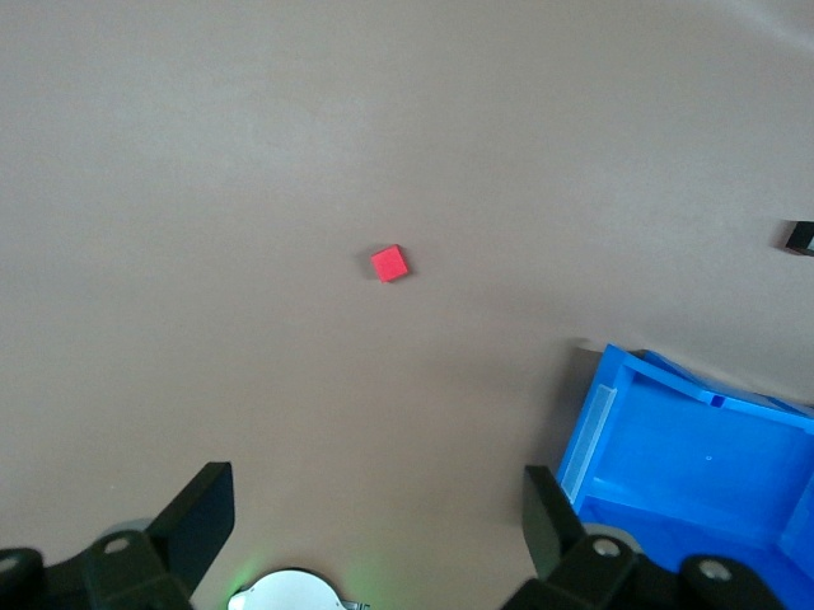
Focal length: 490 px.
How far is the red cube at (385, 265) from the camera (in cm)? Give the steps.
True size ~ 3.9 cm
Opposite edges: (375, 271), (404, 257)
Size in the image = sqrt((404 - 375)**2 + (271 - 257)**2) = 32 px
Distance from the camera = focal length * true size / size in the image = 490 * 3.9 / 32 = 59.7 cm
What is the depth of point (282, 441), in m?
0.676
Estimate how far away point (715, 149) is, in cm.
58.9
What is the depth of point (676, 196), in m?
0.601
